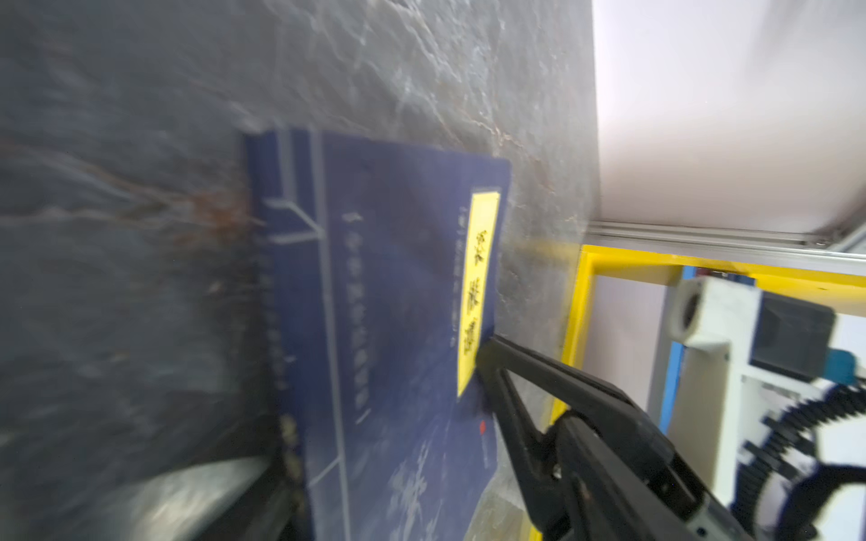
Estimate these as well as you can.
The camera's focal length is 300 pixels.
Q1. What's the distance from the claw tips to the yellow label seen at column 479, row 241?
A1. 9.0cm

Q2. Quick one: fingertip distance to the blue book seen at column 389, row 389?
A2. 2.3cm

